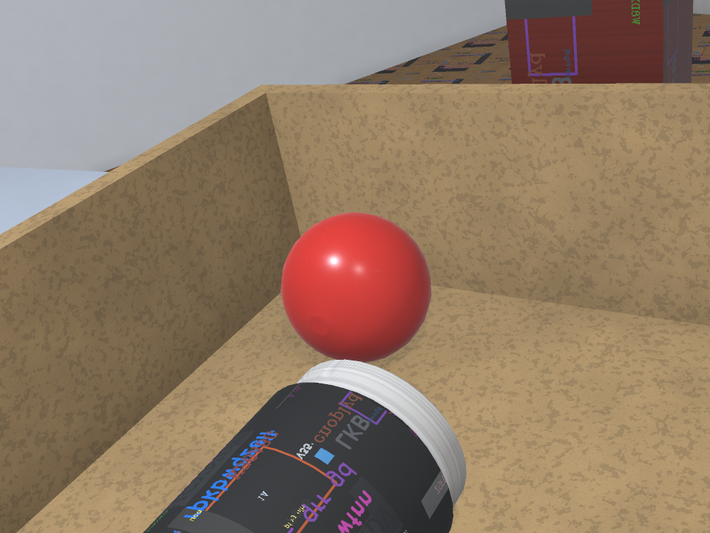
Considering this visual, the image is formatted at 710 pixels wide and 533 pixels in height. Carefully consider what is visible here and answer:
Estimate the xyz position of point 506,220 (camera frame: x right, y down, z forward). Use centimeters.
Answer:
(7.9, -2.4, 41.9)

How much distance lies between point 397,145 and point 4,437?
238 mm

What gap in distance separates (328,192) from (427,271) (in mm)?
104

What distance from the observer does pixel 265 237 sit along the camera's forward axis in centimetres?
47.4

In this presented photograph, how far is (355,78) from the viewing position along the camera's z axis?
11.067 ft

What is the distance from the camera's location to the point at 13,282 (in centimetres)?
33.6

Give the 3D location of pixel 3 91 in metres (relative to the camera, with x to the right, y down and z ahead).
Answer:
(-1.176, -0.585, 2.672)

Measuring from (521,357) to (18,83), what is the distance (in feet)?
8.788

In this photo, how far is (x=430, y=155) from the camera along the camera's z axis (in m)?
0.423

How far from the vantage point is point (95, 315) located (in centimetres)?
37.4

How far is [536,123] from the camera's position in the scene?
0.382 metres

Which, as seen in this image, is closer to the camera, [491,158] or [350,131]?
[491,158]

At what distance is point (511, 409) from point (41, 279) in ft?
0.708

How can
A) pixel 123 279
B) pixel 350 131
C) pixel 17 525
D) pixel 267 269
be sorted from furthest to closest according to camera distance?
pixel 267 269 → pixel 350 131 → pixel 123 279 → pixel 17 525

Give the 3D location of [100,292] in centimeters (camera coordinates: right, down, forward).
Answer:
(-11.9, 1.2, 37.5)

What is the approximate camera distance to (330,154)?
0.458 m

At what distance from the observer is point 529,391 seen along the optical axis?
0.370 m

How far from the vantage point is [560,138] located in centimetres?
38.0

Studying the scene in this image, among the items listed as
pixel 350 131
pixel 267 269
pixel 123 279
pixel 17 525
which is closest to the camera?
pixel 17 525

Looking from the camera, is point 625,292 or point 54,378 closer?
point 54,378

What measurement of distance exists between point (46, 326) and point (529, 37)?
26.3 cm

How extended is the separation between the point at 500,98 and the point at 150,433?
0.237m
